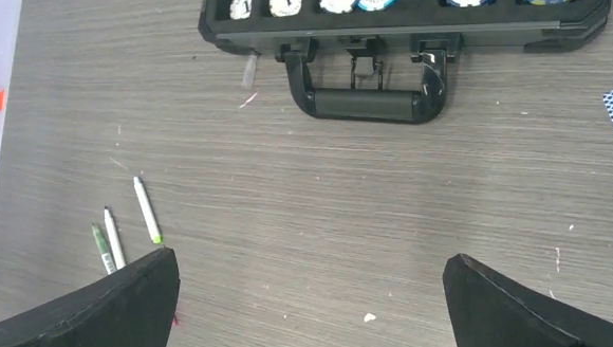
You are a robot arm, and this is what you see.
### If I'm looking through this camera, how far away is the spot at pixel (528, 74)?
Looks like 34.6 centimetres.

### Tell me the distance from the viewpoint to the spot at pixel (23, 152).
64.1 centimetres from the camera.

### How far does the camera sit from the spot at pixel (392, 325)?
Depth: 36.8 centimetres.

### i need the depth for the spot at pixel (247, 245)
It's about 44.6 centimetres away.

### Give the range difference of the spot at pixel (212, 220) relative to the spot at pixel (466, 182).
It's 11.4 centimetres farther away.

